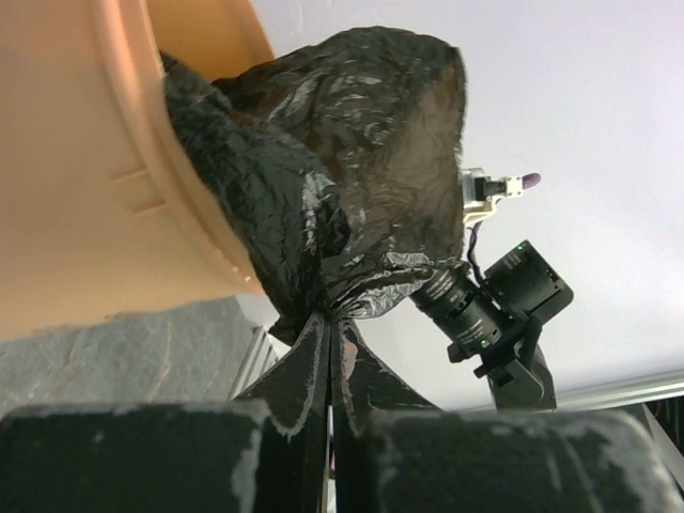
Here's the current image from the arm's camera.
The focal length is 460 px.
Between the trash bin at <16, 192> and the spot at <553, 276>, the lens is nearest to the trash bin at <16, 192>.
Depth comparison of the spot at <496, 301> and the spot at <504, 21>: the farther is the spot at <504, 21>.
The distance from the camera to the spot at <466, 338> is 45 centimeters.
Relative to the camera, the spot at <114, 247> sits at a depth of 23 centimeters.
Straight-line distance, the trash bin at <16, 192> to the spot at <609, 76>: 71 centimeters.
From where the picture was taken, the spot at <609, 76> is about 64 centimeters away.
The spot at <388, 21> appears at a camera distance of 63 centimeters.
